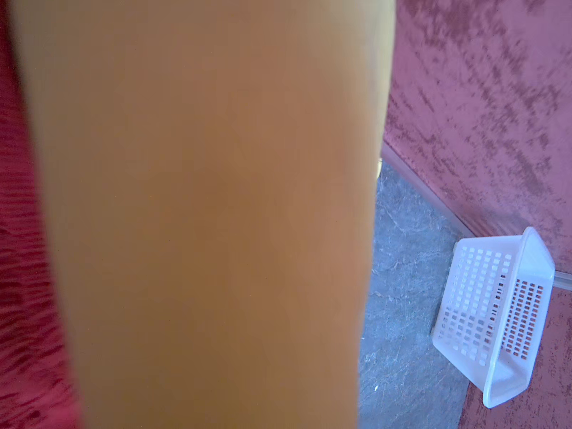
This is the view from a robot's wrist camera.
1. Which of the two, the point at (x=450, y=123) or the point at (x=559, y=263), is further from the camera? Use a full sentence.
Ranking the point at (x=450, y=123) and the point at (x=559, y=263) by depth, the farther comes out as the point at (x=559, y=263).
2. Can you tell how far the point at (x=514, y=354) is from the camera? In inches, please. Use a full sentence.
From the viewpoint of this photo, the point at (x=514, y=354) is 20.5 in away.
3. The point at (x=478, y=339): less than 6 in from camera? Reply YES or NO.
NO
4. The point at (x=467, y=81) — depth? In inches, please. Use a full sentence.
From the lens, the point at (x=467, y=81) is about 7.1 in away.
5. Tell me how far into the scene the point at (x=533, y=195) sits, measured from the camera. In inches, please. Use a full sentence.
The depth of the point at (x=533, y=195) is 11.1 in.
